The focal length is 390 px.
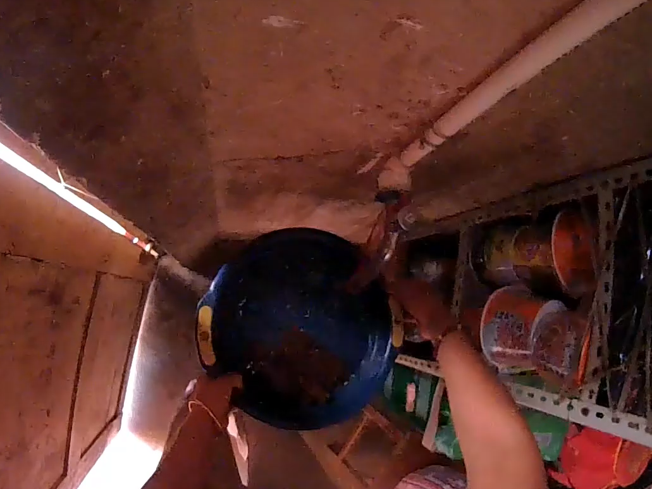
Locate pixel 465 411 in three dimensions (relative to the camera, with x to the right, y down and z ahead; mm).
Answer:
(157, 174, 377)

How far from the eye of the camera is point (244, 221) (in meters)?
0.886

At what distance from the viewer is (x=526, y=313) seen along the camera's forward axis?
0.513 metres

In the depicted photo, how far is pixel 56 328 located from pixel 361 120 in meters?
0.508

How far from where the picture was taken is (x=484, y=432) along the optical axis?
337mm

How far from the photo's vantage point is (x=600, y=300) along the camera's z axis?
0.370 meters

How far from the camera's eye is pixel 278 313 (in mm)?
633

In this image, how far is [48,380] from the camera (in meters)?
0.460

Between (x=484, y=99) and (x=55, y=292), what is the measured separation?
1.863 ft

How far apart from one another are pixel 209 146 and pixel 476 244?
0.515m

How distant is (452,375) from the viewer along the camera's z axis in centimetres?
43.2

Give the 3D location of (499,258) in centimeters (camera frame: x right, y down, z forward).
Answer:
(30.5, 1.4, 63.6)

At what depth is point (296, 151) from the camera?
0.468 meters

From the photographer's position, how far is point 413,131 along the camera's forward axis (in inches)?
15.46

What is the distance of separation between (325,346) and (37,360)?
462 millimetres

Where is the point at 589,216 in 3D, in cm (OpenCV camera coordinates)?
(33.3, -5.0, 41.1)
